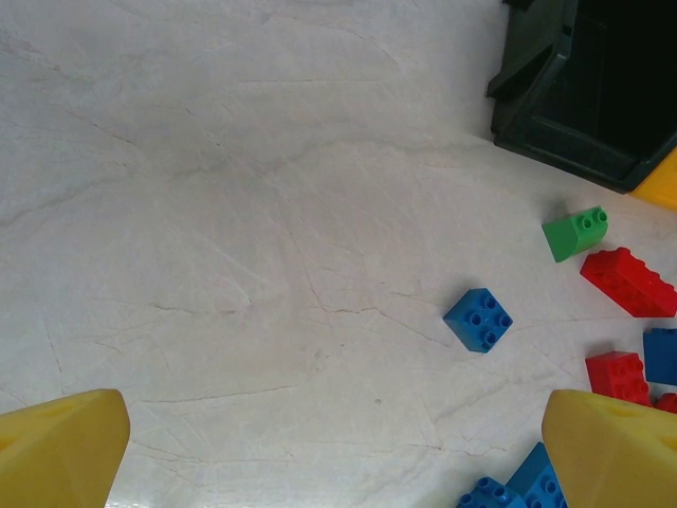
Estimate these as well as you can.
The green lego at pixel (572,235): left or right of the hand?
right

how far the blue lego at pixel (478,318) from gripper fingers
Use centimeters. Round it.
21 centimeters

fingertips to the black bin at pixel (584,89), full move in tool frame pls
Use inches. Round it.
9 inches right / 2 inches up / 12 inches forward

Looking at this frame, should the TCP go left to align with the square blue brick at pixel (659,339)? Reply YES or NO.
NO

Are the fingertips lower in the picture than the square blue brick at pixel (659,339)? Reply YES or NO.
YES

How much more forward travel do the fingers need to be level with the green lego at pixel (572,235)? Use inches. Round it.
8 inches

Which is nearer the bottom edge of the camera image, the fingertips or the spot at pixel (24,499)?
the spot at pixel (24,499)

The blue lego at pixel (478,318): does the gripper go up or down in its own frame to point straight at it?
down

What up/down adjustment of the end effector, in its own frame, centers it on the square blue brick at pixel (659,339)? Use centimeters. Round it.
13 centimeters down

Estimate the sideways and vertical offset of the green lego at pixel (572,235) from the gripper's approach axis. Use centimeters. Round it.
17 centimeters right / 5 centimeters down

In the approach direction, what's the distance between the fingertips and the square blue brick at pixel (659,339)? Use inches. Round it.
8 inches

